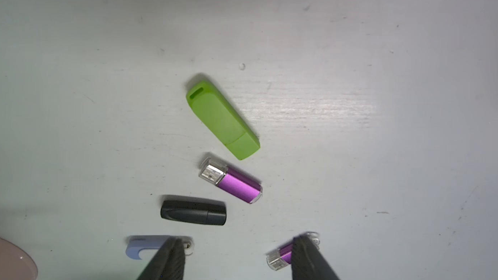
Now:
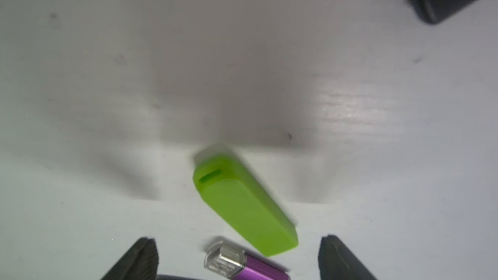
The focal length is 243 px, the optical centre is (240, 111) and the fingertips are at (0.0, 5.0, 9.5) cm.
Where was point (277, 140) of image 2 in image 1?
[236, 69]
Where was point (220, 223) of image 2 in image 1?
[207, 138]
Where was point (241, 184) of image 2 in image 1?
[217, 99]
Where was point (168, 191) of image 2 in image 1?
[170, 114]
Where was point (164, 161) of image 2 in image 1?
[167, 90]
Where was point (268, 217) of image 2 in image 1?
[238, 127]
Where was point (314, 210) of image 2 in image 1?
[268, 120]
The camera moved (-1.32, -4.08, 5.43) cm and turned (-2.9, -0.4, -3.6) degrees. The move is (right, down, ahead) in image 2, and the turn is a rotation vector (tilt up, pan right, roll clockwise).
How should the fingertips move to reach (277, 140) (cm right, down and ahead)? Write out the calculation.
In image 1: (236, 69)
Lens distortion: small, but non-square pixels can throw off triangulation
Depth ≈ 8.8 cm
Right of the camera = (x - centre x) × depth / focal length = (277 - 240) × 8.8 / 243 = 1.3 cm
Down from the camera = (y - centre y) × depth / focal length = (140 - 111) × 8.8 / 243 = 1.1 cm
From the fingertips = (right, down, depth) - fingertips = (1.3, 1.1, 8.8) - (0.0, 5.0, 9.5) = (1.3, -3.9, -0.7) cm
If I closed now, would that point be between the fingertips? no
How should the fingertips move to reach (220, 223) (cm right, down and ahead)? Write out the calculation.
In image 1: (207, 138)
Lens distortion: small
With the camera's turn undone = (207, 138) rotated by (2.9, 0.4, 3.6) degrees = (208, 124)
Disparity in y = 124 - 223 = -99 px
Pixels from centre = 124 - 111 = 13 px
Depth = (focal length × move down - pixels from centre × move ahead) / disparity = (243 × (-4.08) - 13 × 5.43) / (-99) = (-991.44 - 70.59) / (-99) = -1062.03 / (-99) = 10.7 cm
Right of the camera ≈ -0.9 cm
Down from the camera ≈ 4.7 cm
From the fingertips = (right, down, depth) - fingertips = (-0.9, 4.7, 10.7) - (0.0, 5.0, 9.5) = (-0.9, -0.3, 1.2) cm
If I closed now, would that point be between the fingertips? maybe
